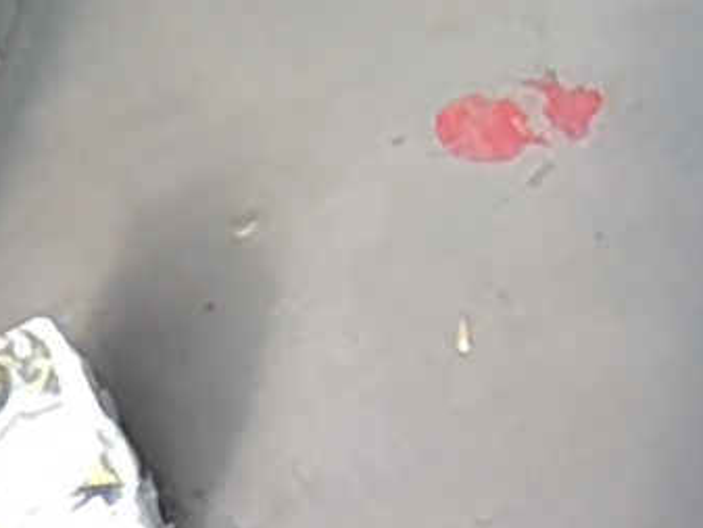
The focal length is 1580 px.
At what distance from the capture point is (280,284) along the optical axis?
5.273ft

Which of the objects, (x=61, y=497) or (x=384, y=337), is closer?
(x=61, y=497)

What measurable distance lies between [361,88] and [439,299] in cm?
28.8

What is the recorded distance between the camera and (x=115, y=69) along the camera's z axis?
179.3 cm

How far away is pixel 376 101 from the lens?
1.726m

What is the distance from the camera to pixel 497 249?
158.4cm

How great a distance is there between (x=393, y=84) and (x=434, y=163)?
0.418 feet

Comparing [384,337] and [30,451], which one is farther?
[384,337]

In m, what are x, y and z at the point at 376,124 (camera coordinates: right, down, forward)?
(0.027, -0.151, 1.702)

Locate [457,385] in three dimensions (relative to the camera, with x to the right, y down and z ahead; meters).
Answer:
(0.103, 0.117, 1.542)

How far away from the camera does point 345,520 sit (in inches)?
57.79

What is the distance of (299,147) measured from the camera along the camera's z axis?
1.702 metres

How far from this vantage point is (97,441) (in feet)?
3.999

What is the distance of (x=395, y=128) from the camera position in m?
1.691

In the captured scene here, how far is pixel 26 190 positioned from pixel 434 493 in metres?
0.547

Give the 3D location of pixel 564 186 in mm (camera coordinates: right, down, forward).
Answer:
(215, -78, 1602)

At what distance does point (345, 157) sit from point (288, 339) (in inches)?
8.89

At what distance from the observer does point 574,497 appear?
4.795ft

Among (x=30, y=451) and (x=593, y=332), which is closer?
(x=30, y=451)

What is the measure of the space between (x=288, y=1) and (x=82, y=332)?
1.647 feet

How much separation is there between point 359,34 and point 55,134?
1.181 feet
